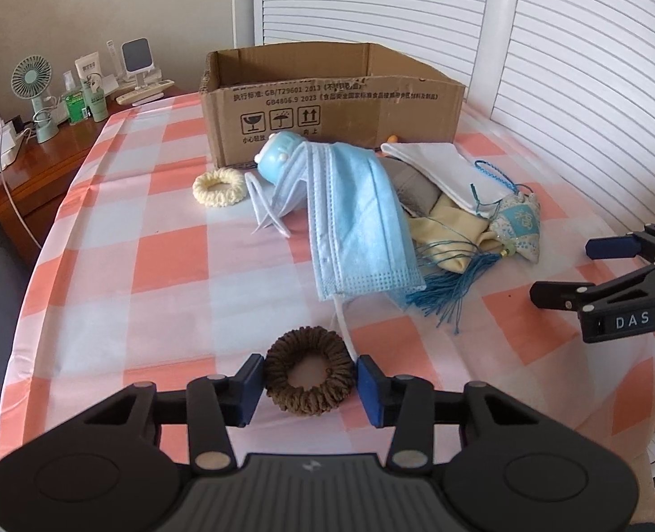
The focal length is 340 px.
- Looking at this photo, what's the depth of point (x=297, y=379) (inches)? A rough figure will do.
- about 6 in
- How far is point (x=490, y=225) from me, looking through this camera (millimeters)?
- about 232 mm
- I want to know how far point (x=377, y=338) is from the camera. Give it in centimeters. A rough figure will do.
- about 18 cm
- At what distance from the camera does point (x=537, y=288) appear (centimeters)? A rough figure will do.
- about 19 cm
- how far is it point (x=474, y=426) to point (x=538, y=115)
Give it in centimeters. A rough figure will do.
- about 52 cm
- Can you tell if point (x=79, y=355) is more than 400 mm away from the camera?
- no
